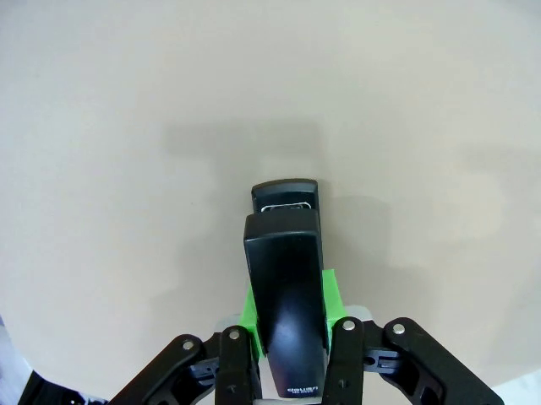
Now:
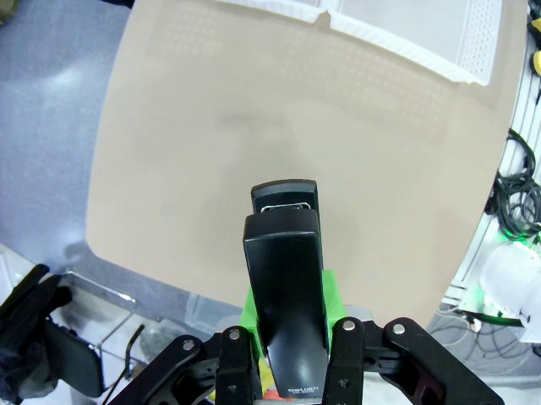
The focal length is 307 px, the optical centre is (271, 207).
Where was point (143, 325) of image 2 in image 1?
hidden
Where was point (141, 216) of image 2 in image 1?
[69, 310]
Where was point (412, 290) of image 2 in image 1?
out of view
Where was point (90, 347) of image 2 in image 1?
out of view
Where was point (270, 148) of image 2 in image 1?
[296, 75]
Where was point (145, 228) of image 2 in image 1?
[86, 330]
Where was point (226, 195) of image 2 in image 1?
[217, 224]
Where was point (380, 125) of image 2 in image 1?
out of view
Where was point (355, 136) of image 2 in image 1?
[463, 16]
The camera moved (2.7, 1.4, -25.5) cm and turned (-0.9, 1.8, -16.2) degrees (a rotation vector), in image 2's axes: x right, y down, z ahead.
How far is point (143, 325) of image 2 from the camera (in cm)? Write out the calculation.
In image 1: hidden, so can't triangulate
Estimated depth ≈ 156.1 cm
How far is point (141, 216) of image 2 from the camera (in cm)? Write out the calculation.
In image 1: (69, 310)
Lens distortion: too large to triangulate
Estimated depth ≈ 43.2 cm
